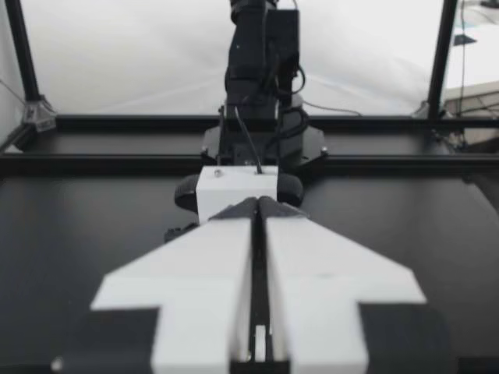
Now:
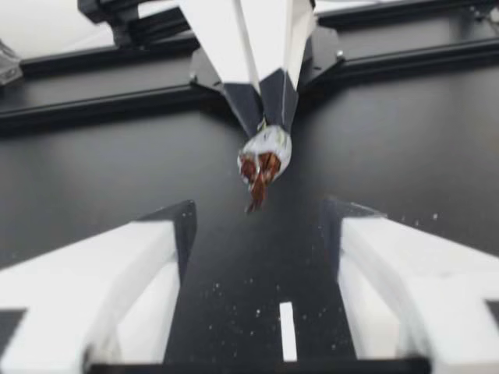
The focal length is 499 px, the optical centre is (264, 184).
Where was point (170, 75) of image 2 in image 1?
[183, 146]
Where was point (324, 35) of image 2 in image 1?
[313, 134]
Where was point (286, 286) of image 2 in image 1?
[263, 314]
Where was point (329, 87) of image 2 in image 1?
[313, 174]
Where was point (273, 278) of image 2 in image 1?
[253, 307]
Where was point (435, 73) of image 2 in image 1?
[397, 175]
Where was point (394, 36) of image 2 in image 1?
[370, 142]
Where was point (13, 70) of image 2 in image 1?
[49, 122]
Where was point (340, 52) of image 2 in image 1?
[324, 148]
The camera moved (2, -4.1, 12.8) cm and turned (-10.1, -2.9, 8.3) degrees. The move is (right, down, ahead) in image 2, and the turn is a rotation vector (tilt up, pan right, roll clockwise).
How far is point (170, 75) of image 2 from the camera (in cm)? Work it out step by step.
Same point in image 1: (183, 146)
Lens distortion: small
With the camera's turn undone = (183, 146) rotated by (10.1, 2.9, -8.3) degrees = (196, 67)
Disparity in x = 196 - 170 = 26 px
Pixels from centre = 196 - 264 = -68 px
Depth = (focal length * move right - pixels from centre * move ahead) / disparity = (499 * 2 - (-68) * 12.8) / 26 = (998 - (-870.4)) / 26 = 1868.4 / 26 = 71.9 cm
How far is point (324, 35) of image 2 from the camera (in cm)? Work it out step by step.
Same point in image 1: (313, 134)
Lens distortion: small
With the camera's turn undone = (313, 134) rotated by (10.1, 2.9, -8.3) degrees = (326, 33)
Disparity in x = 326 - 324 = 2 px, too small to triangulate
Depth: about 68.0 cm
